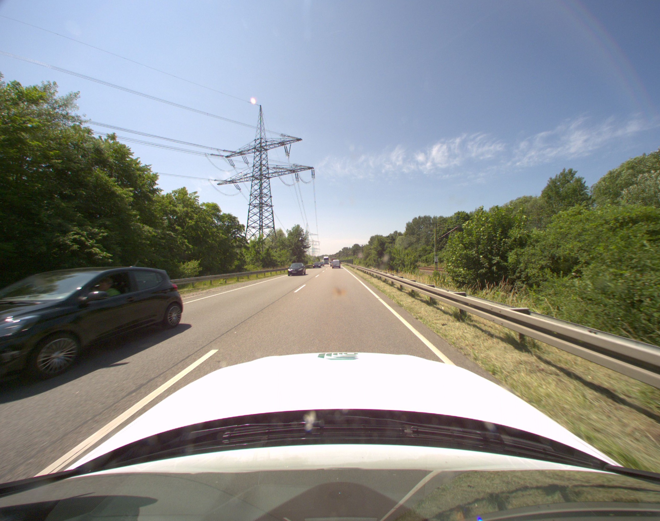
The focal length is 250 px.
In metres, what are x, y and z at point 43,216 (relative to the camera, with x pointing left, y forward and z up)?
(13.35, 11.34, 1.95)

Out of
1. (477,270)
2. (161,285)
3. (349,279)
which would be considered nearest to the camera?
(161,285)

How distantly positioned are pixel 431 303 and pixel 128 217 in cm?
1858

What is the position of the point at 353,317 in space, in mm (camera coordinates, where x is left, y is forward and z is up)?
(-499, 6449, -1517)

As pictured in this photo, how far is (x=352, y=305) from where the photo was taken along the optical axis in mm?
8149

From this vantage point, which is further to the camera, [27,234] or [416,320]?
[27,234]

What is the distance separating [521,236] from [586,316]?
6782mm

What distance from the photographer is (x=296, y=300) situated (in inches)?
372

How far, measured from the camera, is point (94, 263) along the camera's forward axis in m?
12.4

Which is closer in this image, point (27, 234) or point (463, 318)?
point (463, 318)

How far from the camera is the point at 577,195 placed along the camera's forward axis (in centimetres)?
4187

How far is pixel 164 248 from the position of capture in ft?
74.0

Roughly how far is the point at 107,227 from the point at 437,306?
57.3ft

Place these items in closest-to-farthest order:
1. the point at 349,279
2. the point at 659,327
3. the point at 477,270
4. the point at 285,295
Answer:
the point at 659,327 < the point at 285,295 < the point at 477,270 < the point at 349,279

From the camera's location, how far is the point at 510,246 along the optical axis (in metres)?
10.9

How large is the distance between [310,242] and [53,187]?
46777 mm

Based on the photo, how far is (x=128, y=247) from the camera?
14.7 m

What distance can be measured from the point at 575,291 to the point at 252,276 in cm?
2783

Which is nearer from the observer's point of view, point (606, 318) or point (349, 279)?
point (606, 318)

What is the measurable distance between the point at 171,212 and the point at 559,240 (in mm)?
30922

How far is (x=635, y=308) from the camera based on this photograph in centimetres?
430

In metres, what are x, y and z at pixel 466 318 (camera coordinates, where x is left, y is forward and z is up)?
(-3.12, 5.86, -1.39)

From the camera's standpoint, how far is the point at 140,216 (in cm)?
1875
